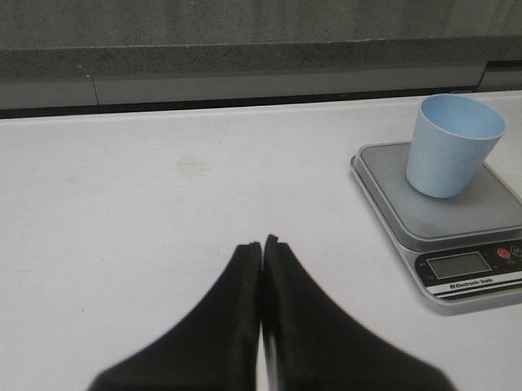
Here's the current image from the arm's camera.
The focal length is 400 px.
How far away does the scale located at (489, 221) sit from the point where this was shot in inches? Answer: 15.3
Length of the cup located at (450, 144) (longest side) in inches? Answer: 4.0
